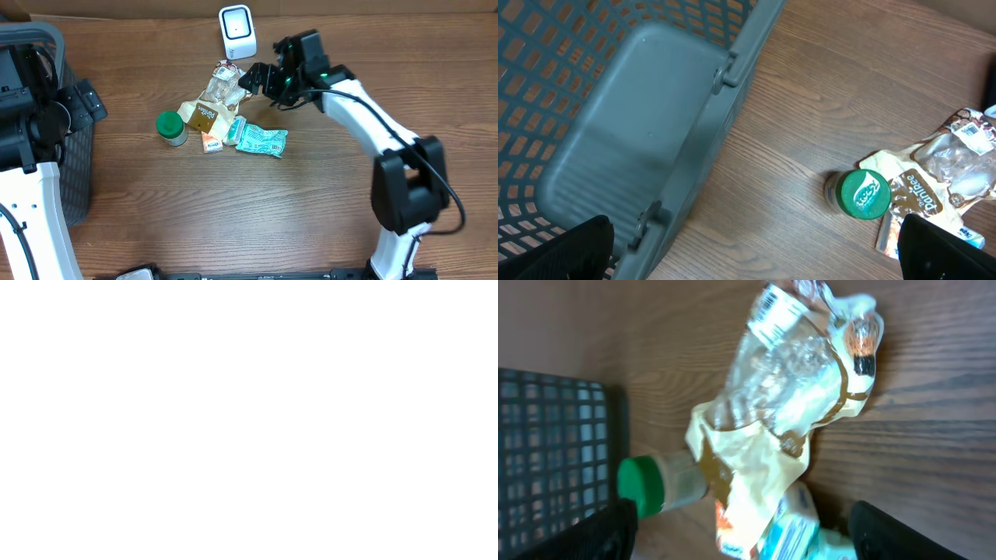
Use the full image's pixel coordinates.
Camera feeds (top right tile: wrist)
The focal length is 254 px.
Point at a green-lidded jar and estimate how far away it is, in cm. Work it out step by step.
Position in the image: (864, 193)
Endpoints: (859, 170), (859, 218)
Span in pixels = 218 − 170 = 48 px
Physical span ≈ 6.2 cm
Depth = focal length × physical span / span in pixels = 254 × 6.2 / 48 = 32.8 cm
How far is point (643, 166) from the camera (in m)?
0.412
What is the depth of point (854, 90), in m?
0.440
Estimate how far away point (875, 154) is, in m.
0.403
